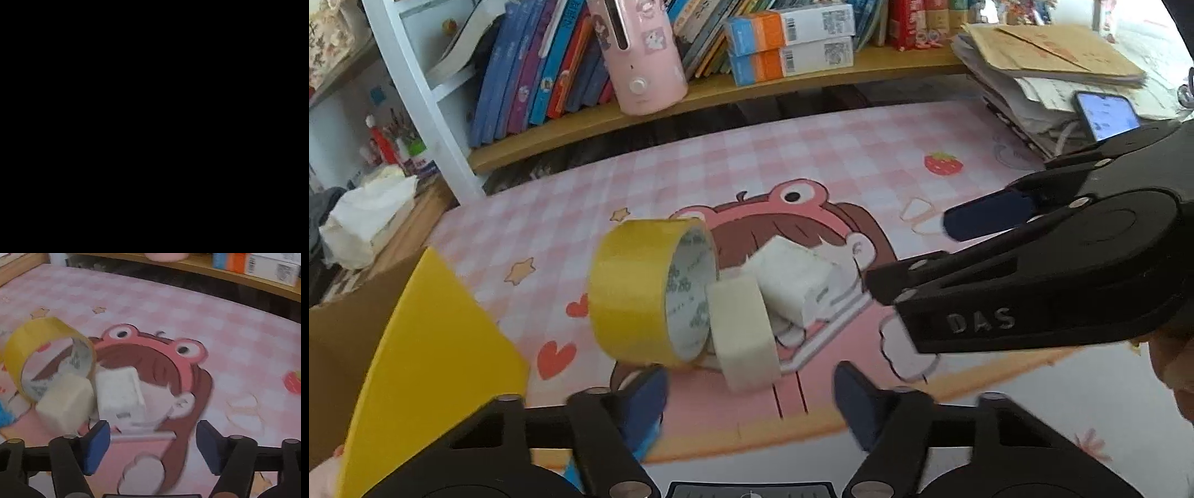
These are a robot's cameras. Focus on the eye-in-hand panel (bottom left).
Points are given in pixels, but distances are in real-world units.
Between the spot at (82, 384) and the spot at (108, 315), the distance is 18cm.
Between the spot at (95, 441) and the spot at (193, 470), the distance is 12cm.
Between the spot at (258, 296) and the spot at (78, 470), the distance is 57cm.
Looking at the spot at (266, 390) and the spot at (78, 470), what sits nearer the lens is the spot at (78, 470).
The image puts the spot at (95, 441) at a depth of 11cm.
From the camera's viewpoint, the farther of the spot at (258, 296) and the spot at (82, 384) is the spot at (258, 296).
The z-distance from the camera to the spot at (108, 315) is 37cm.
